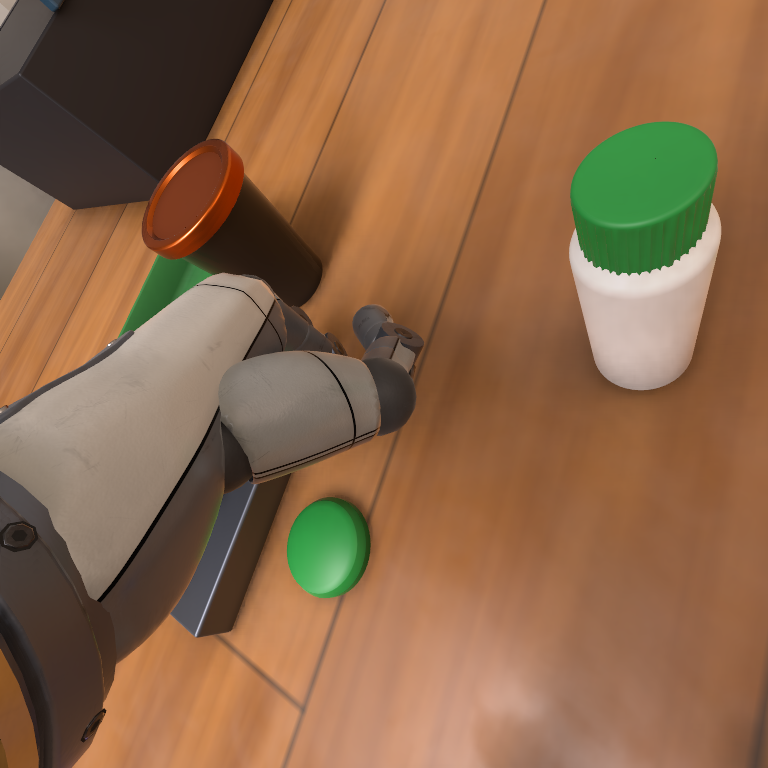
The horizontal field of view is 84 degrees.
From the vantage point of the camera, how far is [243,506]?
0.683ft

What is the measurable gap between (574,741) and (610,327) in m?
0.130

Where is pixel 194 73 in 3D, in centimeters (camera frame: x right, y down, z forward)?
(-17.7, -29.0, 39.9)

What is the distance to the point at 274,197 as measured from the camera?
326mm

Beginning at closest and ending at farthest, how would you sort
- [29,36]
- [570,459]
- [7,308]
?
1. [570,459]
2. [29,36]
3. [7,308]

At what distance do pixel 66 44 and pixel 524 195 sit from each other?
1.198ft

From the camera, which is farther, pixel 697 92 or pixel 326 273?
pixel 326 273

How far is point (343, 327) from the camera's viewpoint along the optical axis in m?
0.245

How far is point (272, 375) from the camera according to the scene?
0.098 meters

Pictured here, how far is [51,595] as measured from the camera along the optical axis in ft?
0.179

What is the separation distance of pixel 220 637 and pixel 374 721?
0.093 meters

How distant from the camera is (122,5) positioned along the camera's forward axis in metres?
0.345

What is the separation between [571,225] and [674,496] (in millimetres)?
122

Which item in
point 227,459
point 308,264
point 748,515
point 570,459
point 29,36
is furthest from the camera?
point 29,36

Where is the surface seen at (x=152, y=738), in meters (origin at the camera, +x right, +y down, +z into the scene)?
(-0.117, 0.180, 0.217)

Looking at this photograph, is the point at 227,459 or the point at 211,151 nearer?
the point at 227,459

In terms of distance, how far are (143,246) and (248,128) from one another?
0.149m

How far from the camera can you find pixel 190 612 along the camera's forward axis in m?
0.203

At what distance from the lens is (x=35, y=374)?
0.439m

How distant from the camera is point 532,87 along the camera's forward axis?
23.4 centimetres

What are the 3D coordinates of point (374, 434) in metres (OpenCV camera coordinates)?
(-0.003, 0.014, 0.115)

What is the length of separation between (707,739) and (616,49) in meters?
0.286

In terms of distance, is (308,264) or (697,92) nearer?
(697,92)
